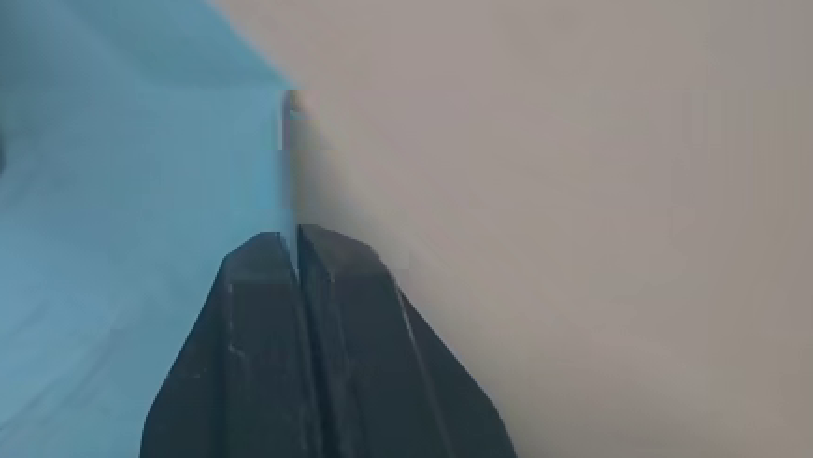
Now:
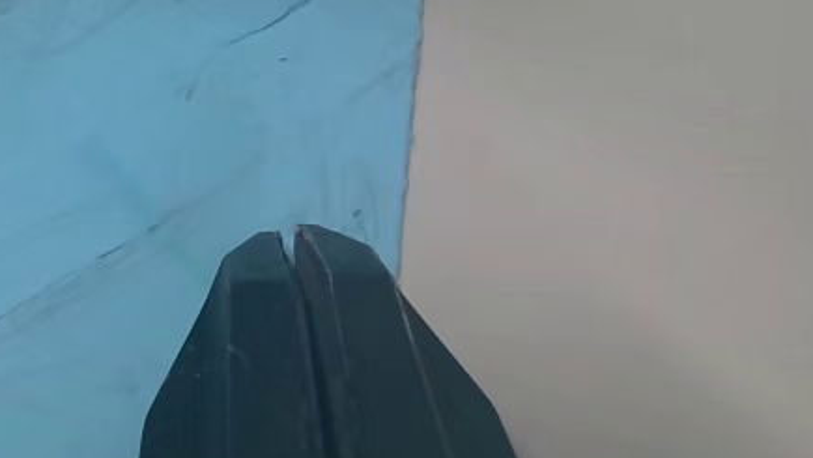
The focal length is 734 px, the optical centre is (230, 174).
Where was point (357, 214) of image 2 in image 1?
hidden
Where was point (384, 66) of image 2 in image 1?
hidden
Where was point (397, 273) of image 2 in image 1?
out of view
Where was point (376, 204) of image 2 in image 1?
hidden
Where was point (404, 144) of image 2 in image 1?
hidden
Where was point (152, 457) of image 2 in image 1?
on the gripper
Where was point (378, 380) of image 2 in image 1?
on the gripper
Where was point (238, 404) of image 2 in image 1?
on the gripper
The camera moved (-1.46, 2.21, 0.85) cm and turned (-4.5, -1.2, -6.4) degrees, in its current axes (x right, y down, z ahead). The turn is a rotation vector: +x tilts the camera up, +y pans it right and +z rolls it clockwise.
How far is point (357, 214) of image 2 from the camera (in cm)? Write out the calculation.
Match in image 1: hidden, so can't triangulate
Estimated depth: about 10.6 cm
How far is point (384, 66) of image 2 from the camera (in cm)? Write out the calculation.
Match in image 1: hidden, so can't triangulate
Estimated depth: about 11.9 cm
